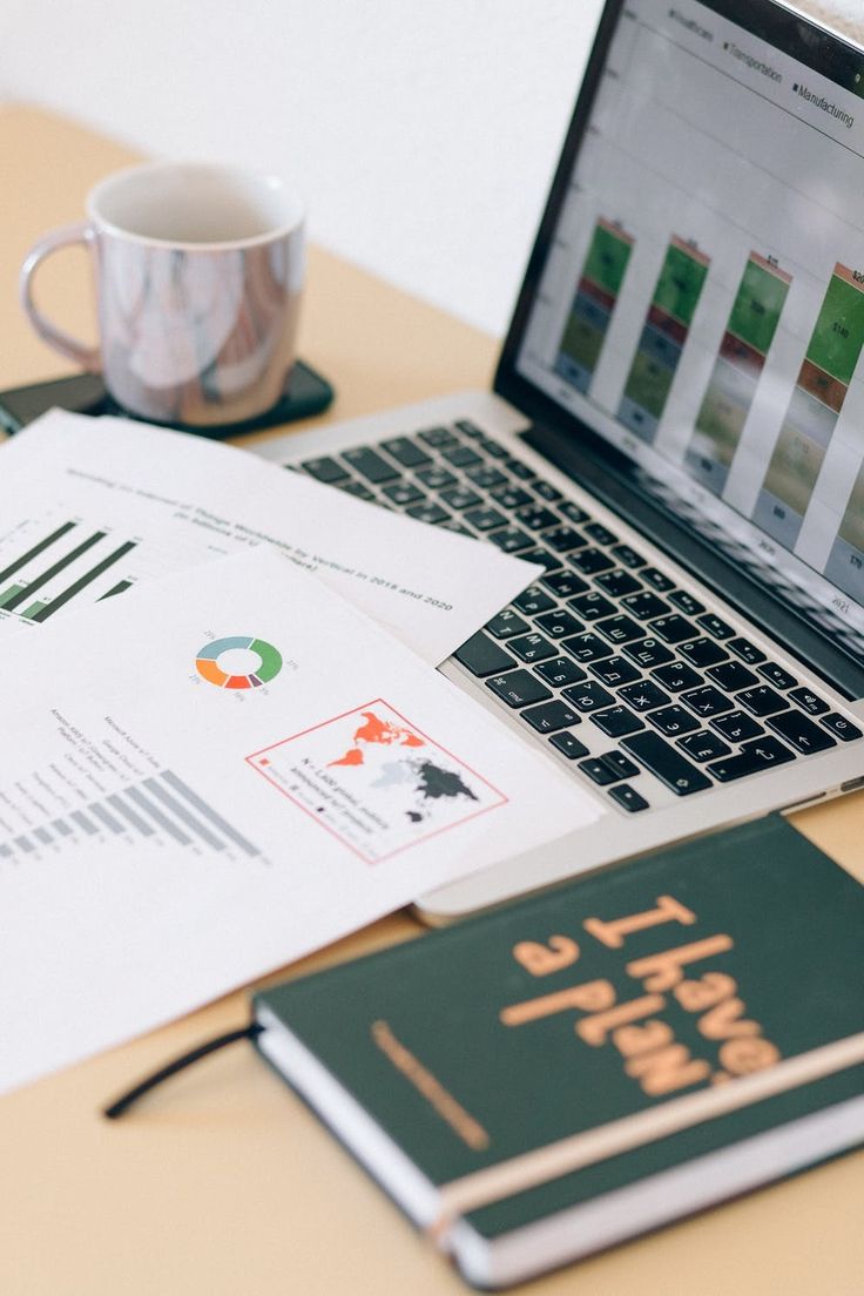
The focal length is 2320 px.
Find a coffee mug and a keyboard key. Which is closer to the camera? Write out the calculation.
Coffee mug: pixel (187, 289), depth ≈ 88.6 cm
Keyboard key: pixel (666, 763), depth ≈ 75.8 cm
Compare the depths: 75.8 < 88.6
Answer: keyboard key
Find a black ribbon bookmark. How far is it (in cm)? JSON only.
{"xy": [177, 1067], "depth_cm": 65.8}
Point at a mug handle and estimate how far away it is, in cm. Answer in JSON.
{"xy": [32, 309], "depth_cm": 92.8}
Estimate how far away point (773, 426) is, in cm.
83.6
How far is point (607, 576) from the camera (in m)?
0.847
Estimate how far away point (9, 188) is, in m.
1.160
